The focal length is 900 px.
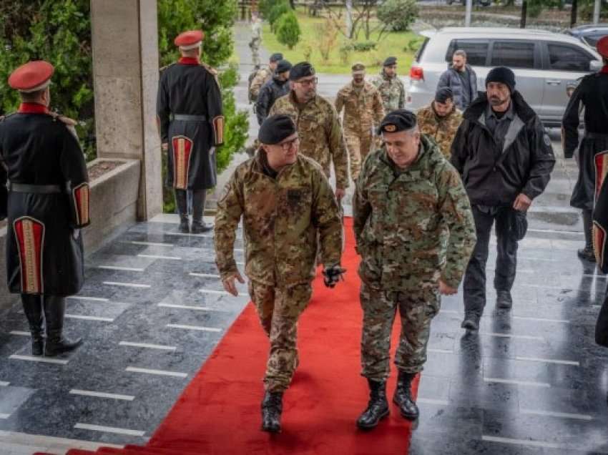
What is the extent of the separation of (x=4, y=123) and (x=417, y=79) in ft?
34.6

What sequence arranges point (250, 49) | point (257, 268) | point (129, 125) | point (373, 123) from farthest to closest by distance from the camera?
point (250, 49) → point (373, 123) → point (129, 125) → point (257, 268)

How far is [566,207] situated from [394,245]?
665 centimetres

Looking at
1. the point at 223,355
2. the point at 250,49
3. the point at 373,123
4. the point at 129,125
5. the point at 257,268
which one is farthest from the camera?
the point at 250,49

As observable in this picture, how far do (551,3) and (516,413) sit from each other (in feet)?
91.6

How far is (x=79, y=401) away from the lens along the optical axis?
18.2 ft

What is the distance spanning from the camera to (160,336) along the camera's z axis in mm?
6547

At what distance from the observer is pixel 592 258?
8445 millimetres

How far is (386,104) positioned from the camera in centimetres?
1255

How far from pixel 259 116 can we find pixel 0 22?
309cm

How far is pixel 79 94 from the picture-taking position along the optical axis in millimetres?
10070

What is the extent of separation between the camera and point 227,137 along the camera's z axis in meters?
11.6

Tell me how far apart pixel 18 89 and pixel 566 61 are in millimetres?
12131

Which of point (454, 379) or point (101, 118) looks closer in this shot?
point (454, 379)

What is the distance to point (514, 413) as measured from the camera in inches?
213

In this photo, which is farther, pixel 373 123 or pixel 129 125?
pixel 373 123

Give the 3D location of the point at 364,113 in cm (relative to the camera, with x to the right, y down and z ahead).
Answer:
(73, -138, 1091)

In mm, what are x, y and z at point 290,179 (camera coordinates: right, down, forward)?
(-77, -262, 4965)

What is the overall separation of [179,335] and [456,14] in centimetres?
3228

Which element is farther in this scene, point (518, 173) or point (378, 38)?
point (378, 38)

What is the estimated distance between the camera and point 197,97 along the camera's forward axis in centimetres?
873

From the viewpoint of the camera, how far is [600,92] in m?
7.98

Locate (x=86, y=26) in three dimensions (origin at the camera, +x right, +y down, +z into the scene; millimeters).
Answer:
(-2406, -2232, 9984)
